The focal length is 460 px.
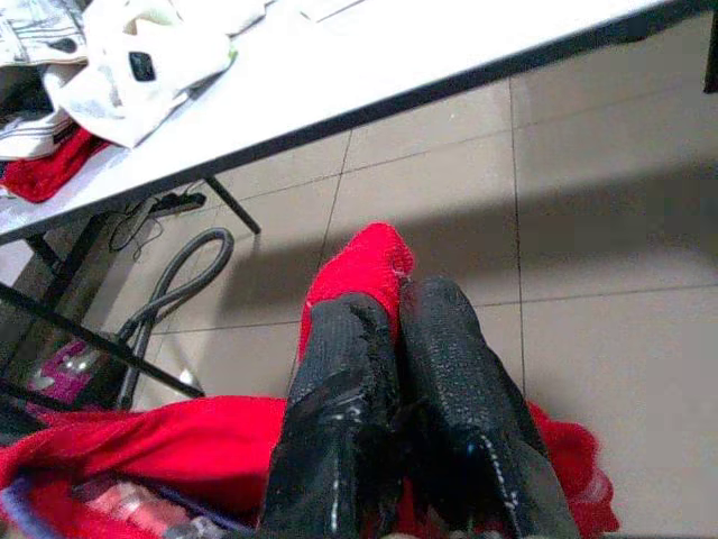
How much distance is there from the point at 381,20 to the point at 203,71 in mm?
203

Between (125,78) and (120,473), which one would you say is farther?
(125,78)

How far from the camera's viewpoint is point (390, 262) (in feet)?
0.329

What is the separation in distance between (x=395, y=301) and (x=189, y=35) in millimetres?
504

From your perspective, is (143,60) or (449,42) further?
(143,60)

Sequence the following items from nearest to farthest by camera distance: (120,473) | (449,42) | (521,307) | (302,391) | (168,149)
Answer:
(302,391) < (120,473) < (449,42) < (168,149) < (521,307)

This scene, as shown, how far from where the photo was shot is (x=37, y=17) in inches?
19.87

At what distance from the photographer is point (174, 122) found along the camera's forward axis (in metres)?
0.483

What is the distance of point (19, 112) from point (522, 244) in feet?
3.067

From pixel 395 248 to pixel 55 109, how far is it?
1.882ft

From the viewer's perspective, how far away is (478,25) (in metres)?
0.318

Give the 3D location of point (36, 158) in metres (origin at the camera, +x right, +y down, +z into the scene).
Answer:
(-0.379, -0.121, 0.537)

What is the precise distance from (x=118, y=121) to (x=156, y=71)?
7.1 cm

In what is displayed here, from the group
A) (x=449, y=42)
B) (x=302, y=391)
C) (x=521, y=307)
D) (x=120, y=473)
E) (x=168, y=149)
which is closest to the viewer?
(x=302, y=391)

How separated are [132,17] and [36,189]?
23.0 cm

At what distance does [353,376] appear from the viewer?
6.0 cm

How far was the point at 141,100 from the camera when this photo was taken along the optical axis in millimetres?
485

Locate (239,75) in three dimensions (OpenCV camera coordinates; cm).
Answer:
(-12.3, -19.5, 47.8)

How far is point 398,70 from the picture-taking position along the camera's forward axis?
13.14 inches

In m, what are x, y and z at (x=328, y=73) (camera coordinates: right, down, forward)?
(-0.024, -0.160, 0.385)

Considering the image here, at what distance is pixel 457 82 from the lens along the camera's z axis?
0.301 m

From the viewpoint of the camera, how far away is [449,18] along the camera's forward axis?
13.49 inches
